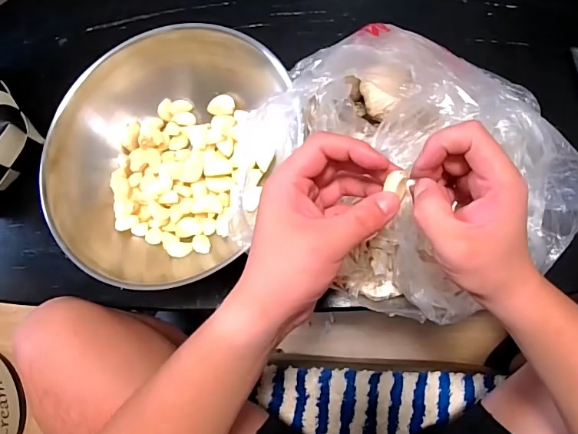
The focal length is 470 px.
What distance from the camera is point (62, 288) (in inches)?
18.39

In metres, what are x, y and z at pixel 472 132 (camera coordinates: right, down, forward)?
(0.102, -0.051, 0.252)

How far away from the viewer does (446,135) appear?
0.851 ft

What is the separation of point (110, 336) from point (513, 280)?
1.034ft

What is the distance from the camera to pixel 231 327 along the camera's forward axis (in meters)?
0.29

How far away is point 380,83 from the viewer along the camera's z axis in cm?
42.3

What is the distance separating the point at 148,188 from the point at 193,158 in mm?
54

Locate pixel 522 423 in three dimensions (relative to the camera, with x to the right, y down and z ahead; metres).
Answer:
(0.218, 0.185, 0.370)

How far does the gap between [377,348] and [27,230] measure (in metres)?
0.62

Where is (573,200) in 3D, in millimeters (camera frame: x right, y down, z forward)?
(245, -25, 359)

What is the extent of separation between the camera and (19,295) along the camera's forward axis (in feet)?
1.59

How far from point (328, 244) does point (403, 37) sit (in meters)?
0.24

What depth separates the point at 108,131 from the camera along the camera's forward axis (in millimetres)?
460

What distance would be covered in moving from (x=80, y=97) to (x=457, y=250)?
37.5cm

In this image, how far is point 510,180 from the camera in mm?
254

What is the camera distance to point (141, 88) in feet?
1.55

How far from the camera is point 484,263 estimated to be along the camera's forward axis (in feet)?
0.87
